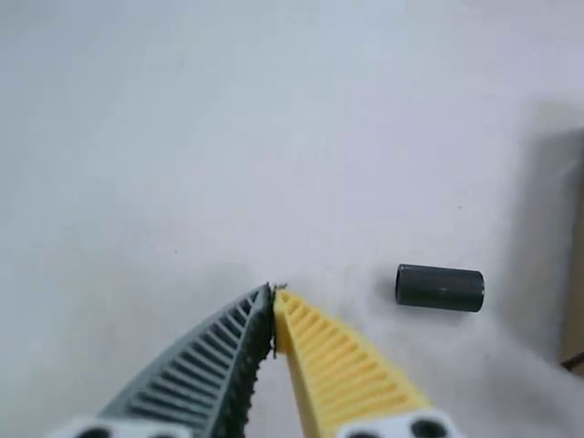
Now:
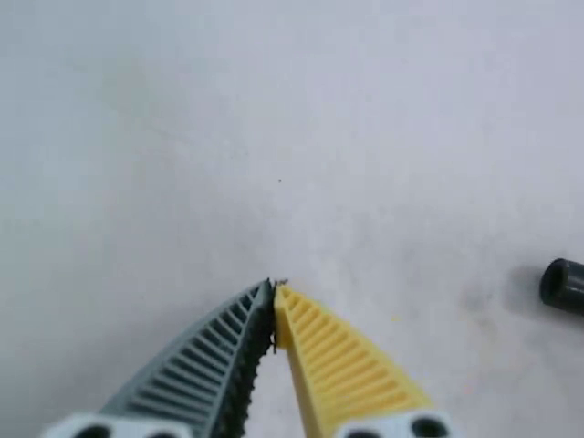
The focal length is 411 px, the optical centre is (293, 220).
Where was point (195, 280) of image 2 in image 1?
[111, 351]
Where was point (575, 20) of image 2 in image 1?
[389, 92]
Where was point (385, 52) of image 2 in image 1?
[252, 143]
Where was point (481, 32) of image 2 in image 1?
[321, 115]
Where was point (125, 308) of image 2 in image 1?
[48, 391]
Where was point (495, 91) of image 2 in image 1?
[339, 151]
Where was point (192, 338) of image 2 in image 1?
on the gripper
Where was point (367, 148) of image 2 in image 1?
[248, 211]
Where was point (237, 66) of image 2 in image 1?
[139, 176]
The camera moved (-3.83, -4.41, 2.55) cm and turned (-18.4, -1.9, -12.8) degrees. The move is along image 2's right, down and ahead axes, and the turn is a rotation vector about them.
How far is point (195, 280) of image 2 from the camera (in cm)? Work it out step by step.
Same point in image 1: (111, 351)
Lens distortion: small
With the camera's turn undone = (111, 351) rotated by (18.4, 1.9, 12.8) degrees = (124, 176)
Disparity in y = 176 - 280 = -104 px
Pixels from centre = 176 - 220 = -44 px
Depth = (focal length · move down - pixels from centre · move ahead) / disparity = (411 · (-4.41) - (-44) · 2.55) / (-104) = (-1812.51 - (-112.2)) / (-104) = -1700.31 / (-104) = 16.3 cm
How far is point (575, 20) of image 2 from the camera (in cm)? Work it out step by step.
Same point in image 1: (389, 92)
Lens distortion: small
With the camera's turn undone = (389, 92) rotated by (18.4, 1.9, 12.8) degrees = (468, -43)
Disparity in x = 468 - 575 = -107 px
Pixels from centre = 468 - 293 = 175 px
Depth = (focal length · move right - pixels from centre · move ahead) / disparity = (411 · (-3.83) - 175 · 2.55) / (-107) = (-1574.13 - 446.25) / (-107) = -2020.38 / (-107) = 18.9 cm
